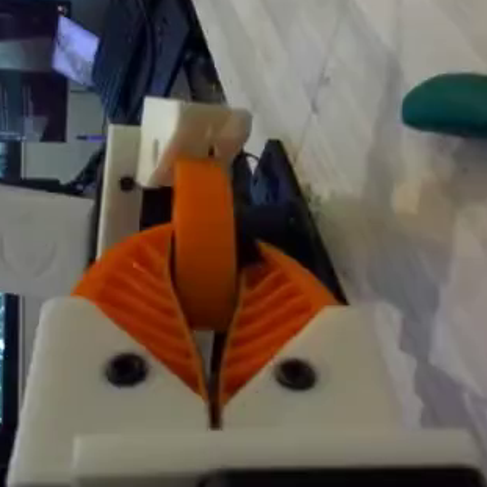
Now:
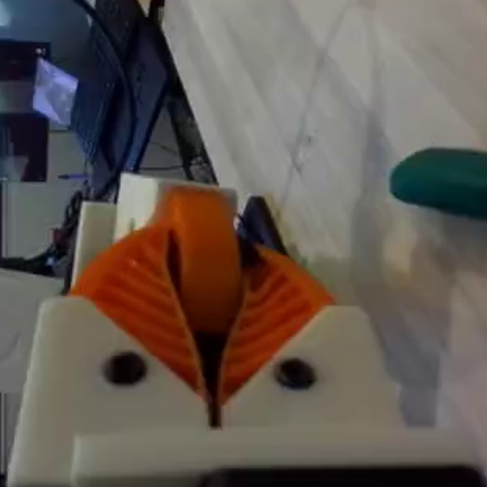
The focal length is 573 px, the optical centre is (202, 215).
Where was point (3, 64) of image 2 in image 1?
[25, 21]
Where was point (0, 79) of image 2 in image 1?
[22, 36]
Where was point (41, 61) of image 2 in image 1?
[62, 19]
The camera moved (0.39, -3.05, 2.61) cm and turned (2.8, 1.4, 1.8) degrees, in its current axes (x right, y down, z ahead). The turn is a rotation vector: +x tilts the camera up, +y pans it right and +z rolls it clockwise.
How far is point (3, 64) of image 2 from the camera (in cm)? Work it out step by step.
Same point in image 1: (25, 21)
Lens distortion: small
With the camera's turn undone = (25, 21) rotated by (-2.8, -1.4, -1.8) degrees = (7, 56)
Shift in y = 56 - 64 = -8 px, too small to triangulate
Estimated depth ≈ 190.6 cm
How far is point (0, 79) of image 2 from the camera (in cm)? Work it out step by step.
Same point in image 1: (22, 36)
Lens distortion: small
With the camera's turn undone = (22, 36) rotated by (-2.8, -1.4, -1.8) degrees = (4, 71)
Shift in y = 71 - 79 = -8 px, too small to triangulate
Estimated depth ≈ 192.3 cm
